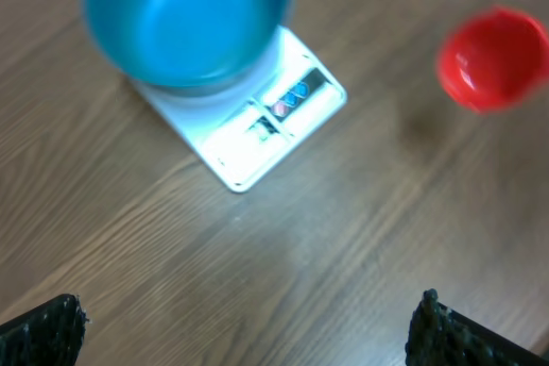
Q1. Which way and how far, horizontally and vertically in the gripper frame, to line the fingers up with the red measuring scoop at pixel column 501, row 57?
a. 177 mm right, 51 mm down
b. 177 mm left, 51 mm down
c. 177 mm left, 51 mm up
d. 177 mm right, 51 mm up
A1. d

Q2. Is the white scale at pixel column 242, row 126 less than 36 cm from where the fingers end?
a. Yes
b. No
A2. a

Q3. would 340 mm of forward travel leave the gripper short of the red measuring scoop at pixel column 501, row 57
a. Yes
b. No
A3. b

